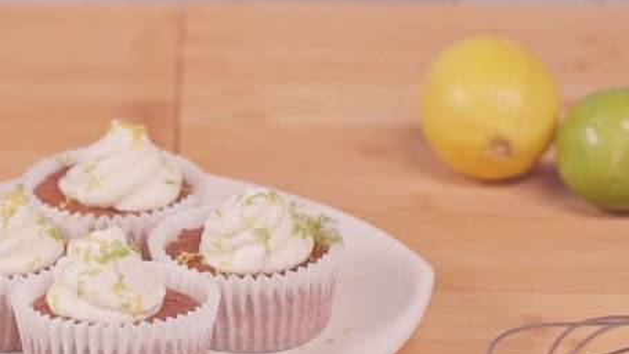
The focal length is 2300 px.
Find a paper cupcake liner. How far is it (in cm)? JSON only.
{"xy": [118, 351], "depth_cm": 77.8}
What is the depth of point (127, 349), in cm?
77.8
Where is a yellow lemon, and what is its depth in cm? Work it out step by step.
Location: (490, 108)
Edge pixels: (462, 40), (516, 176)
Size in pixels = √((516 - 462)² + (176 - 40)²) = 146 px
Real size ≈ 6.3 cm
Distance = focal length · real size / size in pixels = 2300 · 6.3 / 146 = 99.2 cm
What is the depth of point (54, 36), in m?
1.211
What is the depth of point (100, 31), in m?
1.218
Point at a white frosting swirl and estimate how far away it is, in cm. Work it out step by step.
Location: (104, 281)
Edge pixels: (53, 274), (166, 291)
Size in pixels = √((166 - 53)² + (291 - 274)²) = 114 px
Real size ≈ 4.0 cm
Distance = focal length · real size / size in pixels = 2300 · 4.0 / 114 = 80.7 cm
